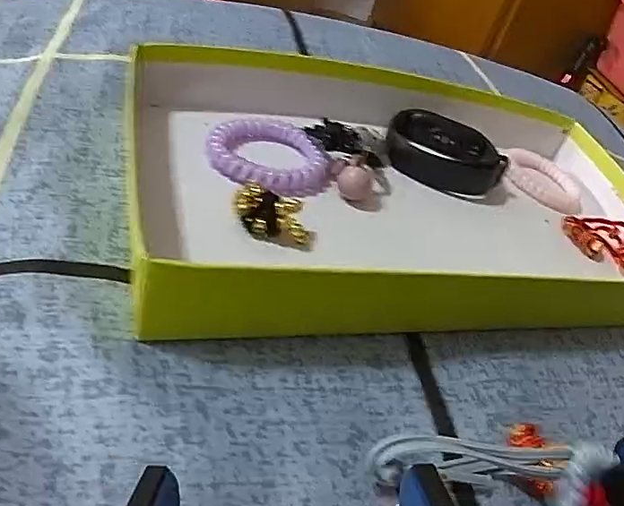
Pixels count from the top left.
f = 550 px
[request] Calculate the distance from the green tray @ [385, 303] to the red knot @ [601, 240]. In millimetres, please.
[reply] 175 mm
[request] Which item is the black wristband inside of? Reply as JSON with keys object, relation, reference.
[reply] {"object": "black wristband", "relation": "in", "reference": "shallow box"}
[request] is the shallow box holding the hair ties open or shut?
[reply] The box is open.
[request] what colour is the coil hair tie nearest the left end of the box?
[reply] It's light purple.
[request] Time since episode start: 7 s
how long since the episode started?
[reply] It's been 7 s since the episode started.
